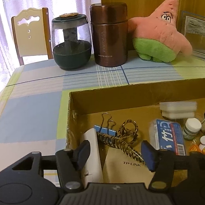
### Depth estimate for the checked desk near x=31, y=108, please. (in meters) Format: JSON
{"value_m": 0.334}

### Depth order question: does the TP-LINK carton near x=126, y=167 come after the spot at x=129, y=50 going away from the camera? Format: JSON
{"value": false}

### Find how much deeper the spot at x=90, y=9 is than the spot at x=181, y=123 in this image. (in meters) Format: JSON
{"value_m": 0.104}

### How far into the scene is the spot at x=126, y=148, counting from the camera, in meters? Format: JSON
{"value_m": 0.222}

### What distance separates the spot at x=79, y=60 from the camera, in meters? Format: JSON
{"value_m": 0.431}

